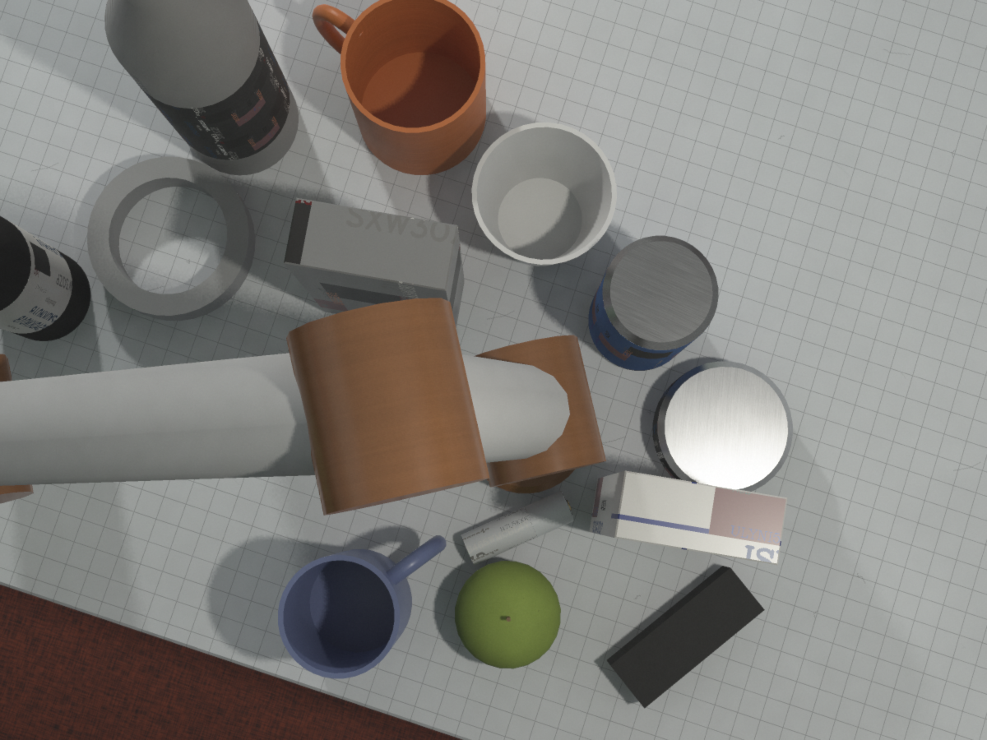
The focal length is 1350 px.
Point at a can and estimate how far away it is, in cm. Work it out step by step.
Pixel: (652, 302)
Edge pixels: (614, 258), (686, 345)
Size in the image = √((686 − 614)² + (345 − 258)²) = 113 px
Actual size ≈ 6.4 cm
Distance from the camera = focal length × actual size ÷ size in the image = 1350 × 6.4 ÷ 113 = 76.5 cm
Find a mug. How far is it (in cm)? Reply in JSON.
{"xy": [411, 80], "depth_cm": 89.5}
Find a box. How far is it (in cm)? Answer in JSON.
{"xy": [372, 257], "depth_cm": 70.7}
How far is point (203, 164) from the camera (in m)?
0.869
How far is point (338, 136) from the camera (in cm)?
89.5
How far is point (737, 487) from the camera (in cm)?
83.7
